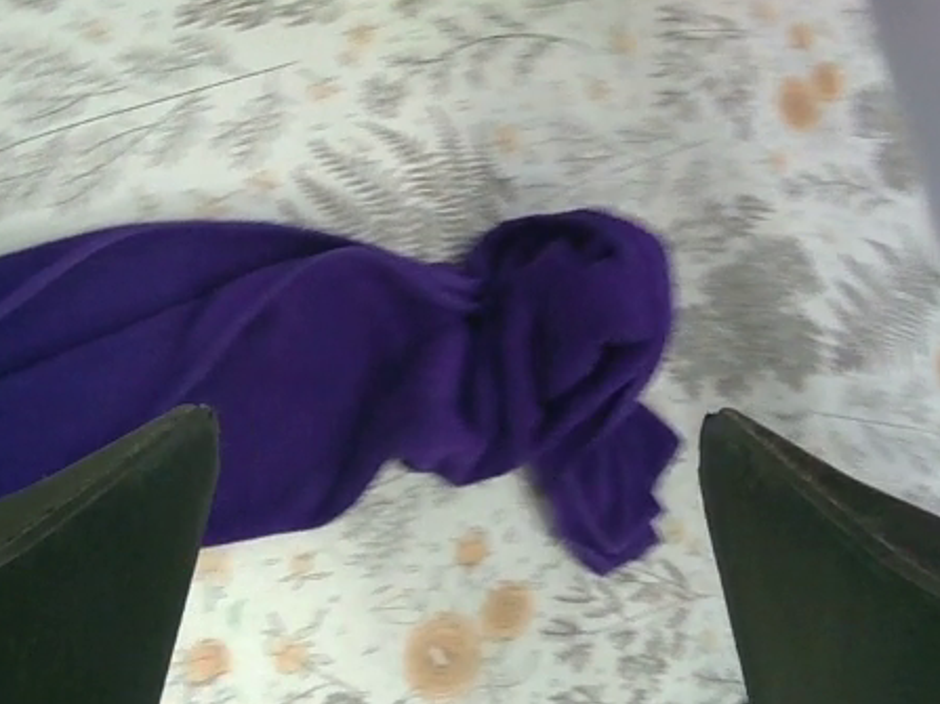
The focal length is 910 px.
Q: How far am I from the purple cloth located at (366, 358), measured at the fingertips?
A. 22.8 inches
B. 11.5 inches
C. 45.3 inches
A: B
